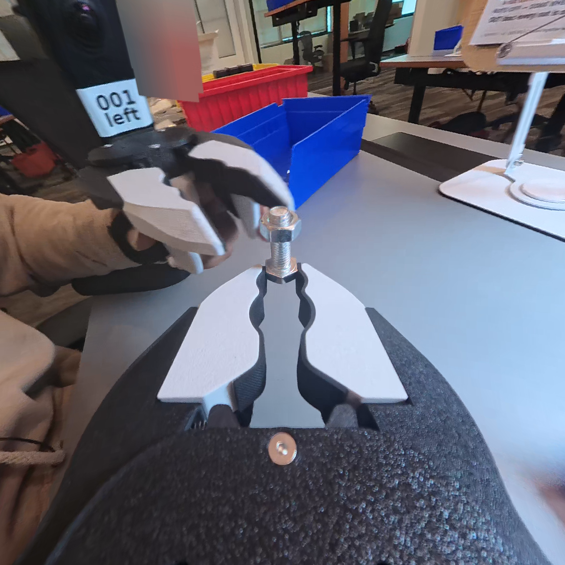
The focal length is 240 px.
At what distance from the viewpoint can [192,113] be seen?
684 mm

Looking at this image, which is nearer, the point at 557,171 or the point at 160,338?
the point at 160,338

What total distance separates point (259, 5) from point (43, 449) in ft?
24.348

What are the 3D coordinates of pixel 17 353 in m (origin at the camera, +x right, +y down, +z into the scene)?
(-0.244, 0.065, 0.218)

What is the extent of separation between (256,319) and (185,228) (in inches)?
1.97

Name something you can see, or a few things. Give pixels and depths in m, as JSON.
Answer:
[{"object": "grey tabletop", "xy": [397, 244], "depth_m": 0.306}, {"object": "bolt", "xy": [279, 241], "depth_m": 0.108}]

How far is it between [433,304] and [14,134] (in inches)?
211.26

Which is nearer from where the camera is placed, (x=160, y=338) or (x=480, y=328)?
(x=160, y=338)

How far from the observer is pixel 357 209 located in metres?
0.376

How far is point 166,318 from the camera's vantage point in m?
0.276

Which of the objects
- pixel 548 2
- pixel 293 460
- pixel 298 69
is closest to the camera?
pixel 293 460

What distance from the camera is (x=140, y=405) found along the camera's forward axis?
6.1 centimetres

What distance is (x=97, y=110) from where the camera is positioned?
0.509ft

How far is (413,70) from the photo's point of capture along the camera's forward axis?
1741 millimetres

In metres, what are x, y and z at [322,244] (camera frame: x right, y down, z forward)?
(0.056, -0.052, 0.328)

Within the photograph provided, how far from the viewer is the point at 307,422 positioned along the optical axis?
0.598ft

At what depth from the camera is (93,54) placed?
13.7 centimetres

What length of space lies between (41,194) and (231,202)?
4.280 metres
